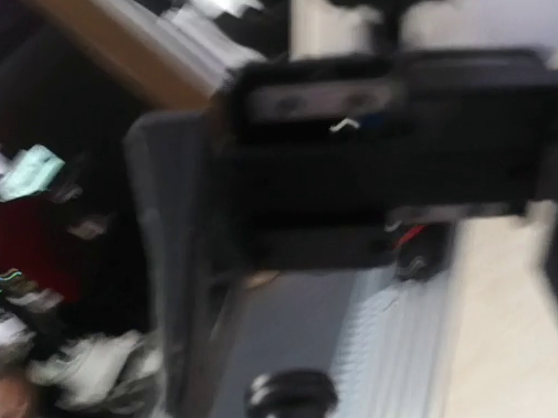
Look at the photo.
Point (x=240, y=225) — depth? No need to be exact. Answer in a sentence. Relative to the camera, point (x=240, y=225) sits at a depth of 0.17 m.
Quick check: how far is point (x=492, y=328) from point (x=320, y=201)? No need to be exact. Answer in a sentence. The segment joining point (x=492, y=328) and point (x=320, y=201) has a length of 0.31 m.
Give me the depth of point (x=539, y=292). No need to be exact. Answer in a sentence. As far as I can tell, point (x=539, y=292) is 0.41 m from the camera.
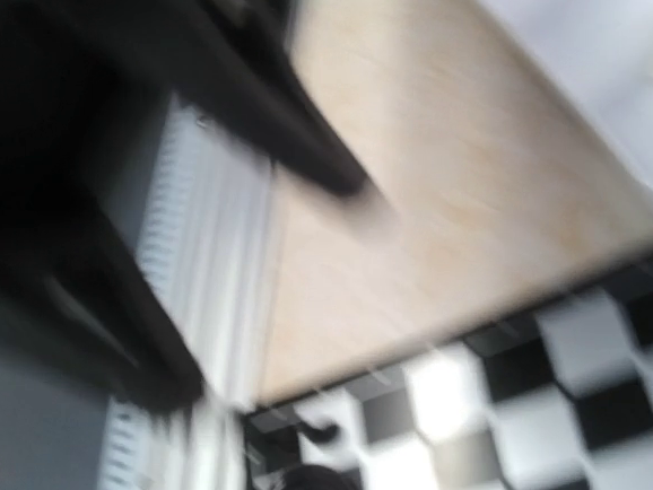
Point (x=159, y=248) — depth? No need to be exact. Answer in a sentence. Relative to the camera, point (x=159, y=248) sits at a depth of 0.44 m.
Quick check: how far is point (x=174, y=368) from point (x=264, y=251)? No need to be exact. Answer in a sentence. The segment joining point (x=174, y=368) and point (x=264, y=251) has a length of 0.25 m.
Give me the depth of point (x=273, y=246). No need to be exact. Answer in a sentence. As far as I can tell, point (x=273, y=246) is 0.37 m from the camera.
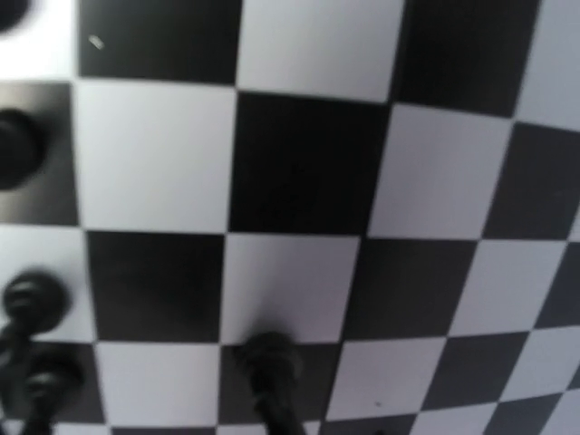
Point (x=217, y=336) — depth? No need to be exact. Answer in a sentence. Relative to the camera, point (x=217, y=336) sits at a depth of 0.11 m.
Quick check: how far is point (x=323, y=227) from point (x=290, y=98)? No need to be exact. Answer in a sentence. The segment joining point (x=323, y=227) and point (x=290, y=98) has a length of 0.03 m.
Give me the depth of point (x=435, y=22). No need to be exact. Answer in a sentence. As far as I can tell, point (x=435, y=22) is 0.09 m from the camera.
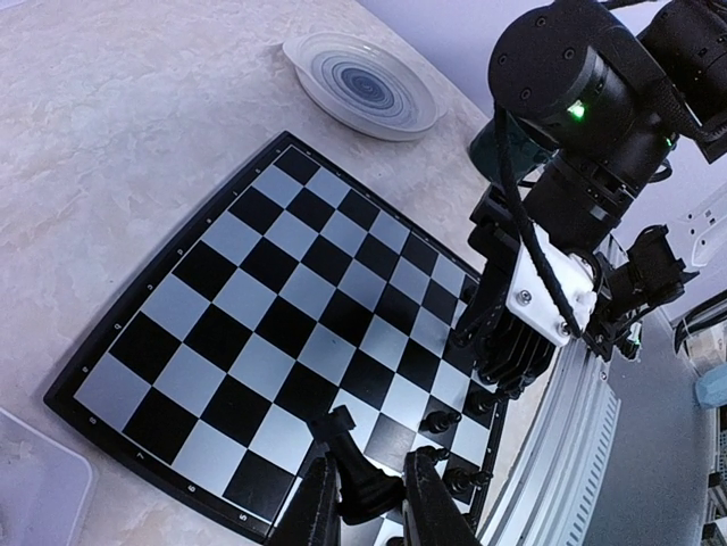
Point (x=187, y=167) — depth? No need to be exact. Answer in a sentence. Relative to the camera, point (x=187, y=167) sits at a depth of 0.29 m.
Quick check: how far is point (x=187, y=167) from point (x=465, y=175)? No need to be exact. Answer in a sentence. The segment joining point (x=187, y=167) and point (x=465, y=175) has a length of 0.32 m.
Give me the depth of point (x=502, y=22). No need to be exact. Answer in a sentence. As far as I can tell, point (x=502, y=22) is 0.55 m from the camera.
